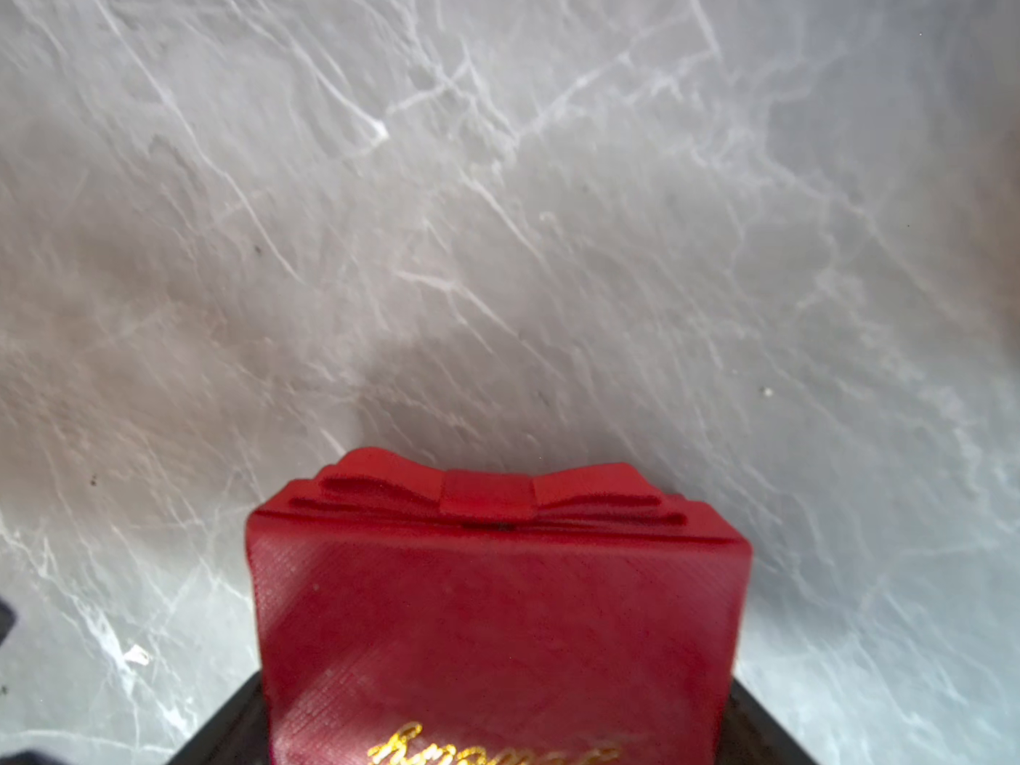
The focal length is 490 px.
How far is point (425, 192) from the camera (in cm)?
10.9
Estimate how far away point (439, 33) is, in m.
0.103
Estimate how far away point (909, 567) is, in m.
0.108
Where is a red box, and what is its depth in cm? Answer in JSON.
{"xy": [497, 624], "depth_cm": 7.9}
